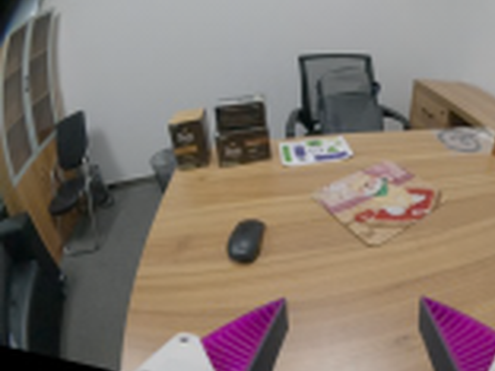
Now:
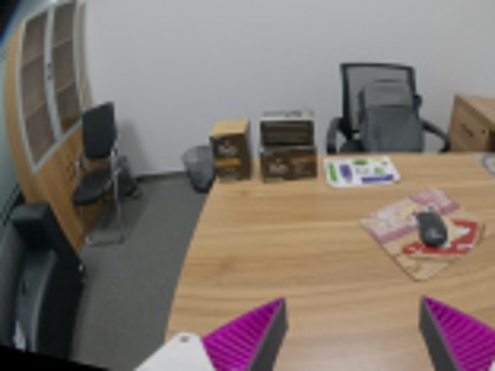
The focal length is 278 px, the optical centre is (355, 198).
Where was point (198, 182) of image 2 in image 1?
[166, 185]
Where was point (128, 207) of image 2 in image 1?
[101, 216]
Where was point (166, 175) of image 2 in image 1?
[136, 181]
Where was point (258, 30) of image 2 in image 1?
[219, 30]
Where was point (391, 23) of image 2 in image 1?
[349, 15]
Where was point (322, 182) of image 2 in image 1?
[276, 162]
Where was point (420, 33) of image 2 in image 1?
[378, 23]
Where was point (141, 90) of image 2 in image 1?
[109, 97]
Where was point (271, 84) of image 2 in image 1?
[232, 82]
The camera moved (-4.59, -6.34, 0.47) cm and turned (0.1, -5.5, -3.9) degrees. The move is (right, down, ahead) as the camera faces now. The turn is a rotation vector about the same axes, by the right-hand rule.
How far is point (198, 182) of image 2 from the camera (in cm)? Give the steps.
Same point in image 1: (166, 185)
Lens distortion: too large to triangulate
Depth: about 175.1 cm
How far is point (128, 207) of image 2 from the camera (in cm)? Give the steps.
Same point in image 1: (101, 216)
Lens distortion: too large to triangulate
Depth: about 160.5 cm
